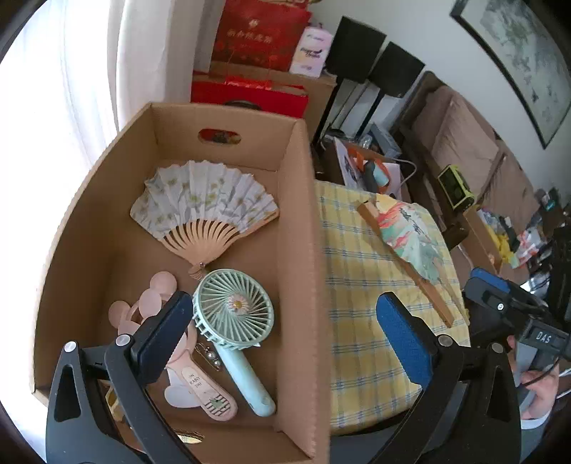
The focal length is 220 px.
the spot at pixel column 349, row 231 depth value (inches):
14
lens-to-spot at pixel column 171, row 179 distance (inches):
12
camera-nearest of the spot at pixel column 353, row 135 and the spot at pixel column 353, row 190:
spot at pixel column 353, row 190
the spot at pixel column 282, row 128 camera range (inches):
12
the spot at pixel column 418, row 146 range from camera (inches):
32
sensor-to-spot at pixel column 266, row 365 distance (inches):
8
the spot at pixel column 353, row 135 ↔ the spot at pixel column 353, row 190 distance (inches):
32
